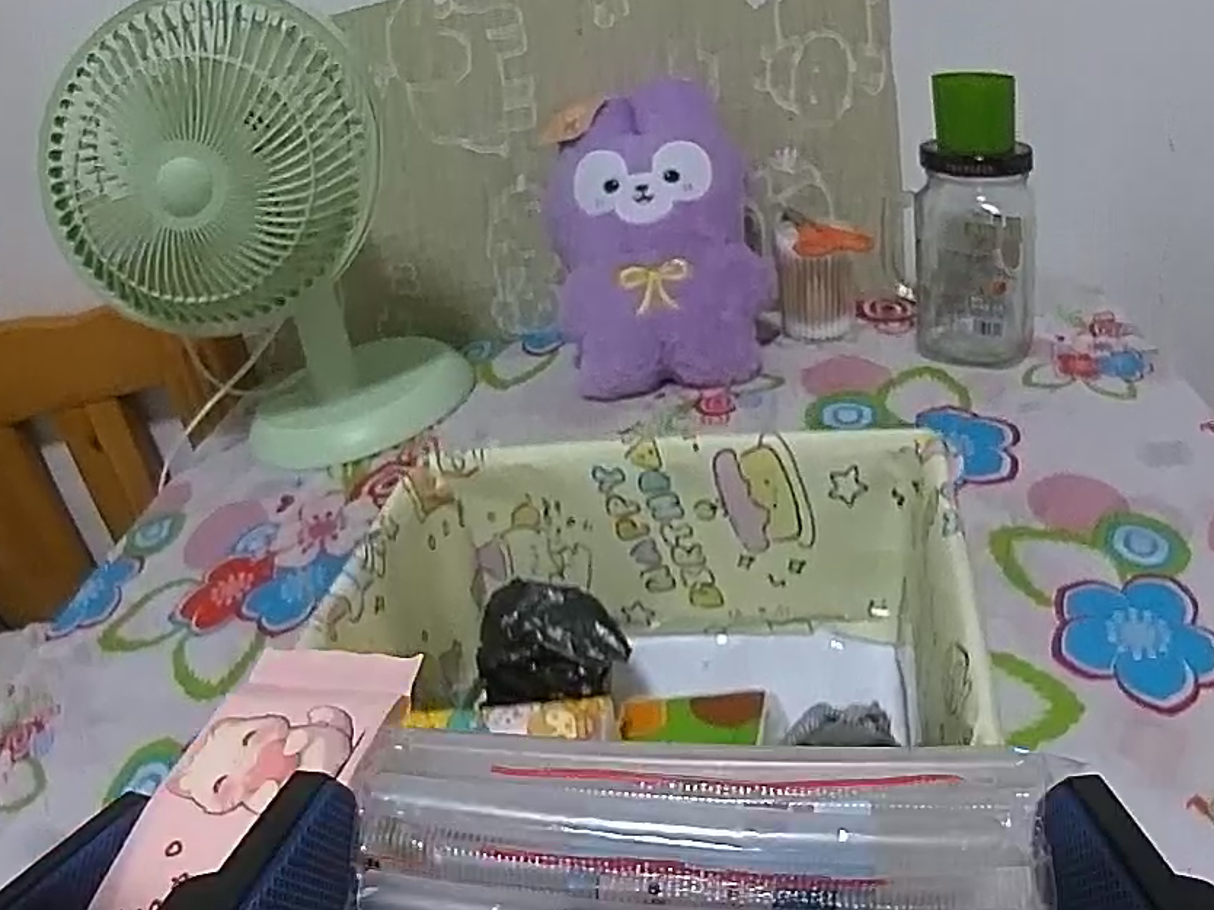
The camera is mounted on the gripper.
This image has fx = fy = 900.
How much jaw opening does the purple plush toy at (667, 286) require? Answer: 0.12 m
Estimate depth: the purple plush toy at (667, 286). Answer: 0.54 m
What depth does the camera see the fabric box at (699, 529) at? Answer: 0.33 m
